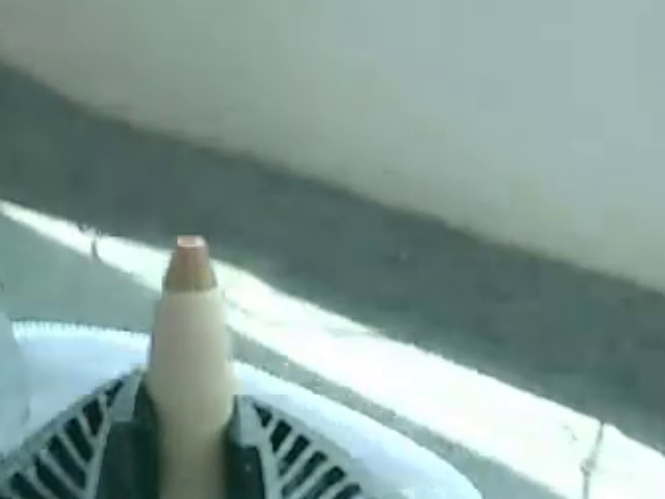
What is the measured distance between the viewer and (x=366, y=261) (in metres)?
0.530

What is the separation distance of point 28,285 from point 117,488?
0.440 metres

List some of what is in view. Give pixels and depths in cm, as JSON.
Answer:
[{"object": "pencil", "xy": [190, 336], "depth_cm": 12.3}]

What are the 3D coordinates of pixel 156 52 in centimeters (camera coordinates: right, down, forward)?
(-12.3, -13.9, 61.4)

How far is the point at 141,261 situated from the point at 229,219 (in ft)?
0.212

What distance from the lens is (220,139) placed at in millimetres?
628

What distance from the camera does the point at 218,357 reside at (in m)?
0.125

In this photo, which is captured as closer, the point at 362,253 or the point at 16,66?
the point at 362,253

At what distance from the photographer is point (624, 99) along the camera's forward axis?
0.454m

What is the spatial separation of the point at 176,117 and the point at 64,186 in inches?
3.86

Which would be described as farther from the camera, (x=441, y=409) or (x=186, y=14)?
(x=186, y=14)

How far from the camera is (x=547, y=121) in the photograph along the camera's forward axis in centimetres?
48.4

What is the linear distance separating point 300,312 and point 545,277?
140 mm

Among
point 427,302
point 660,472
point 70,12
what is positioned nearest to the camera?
point 660,472

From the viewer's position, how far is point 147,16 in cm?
59.8

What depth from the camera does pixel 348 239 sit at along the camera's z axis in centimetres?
54.7

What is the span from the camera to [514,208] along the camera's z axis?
20.77 inches

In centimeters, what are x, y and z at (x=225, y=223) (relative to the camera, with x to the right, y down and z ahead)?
(-6.8, -1.6, 56.1)
